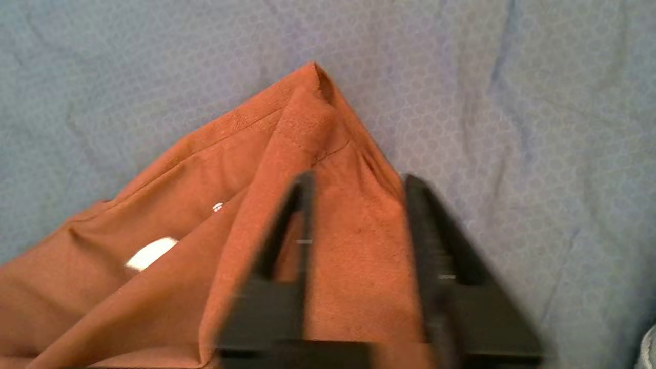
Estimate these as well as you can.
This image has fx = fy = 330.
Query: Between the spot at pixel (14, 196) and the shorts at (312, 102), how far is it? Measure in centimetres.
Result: 22.0 cm.
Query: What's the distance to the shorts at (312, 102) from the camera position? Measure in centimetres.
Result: 17.3 cm.
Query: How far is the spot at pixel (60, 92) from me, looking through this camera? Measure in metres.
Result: 0.222 m.
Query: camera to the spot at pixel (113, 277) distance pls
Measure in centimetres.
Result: 19.1 cm.
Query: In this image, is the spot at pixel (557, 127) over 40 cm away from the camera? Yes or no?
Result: No.
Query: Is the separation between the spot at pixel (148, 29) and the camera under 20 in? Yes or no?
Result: Yes.
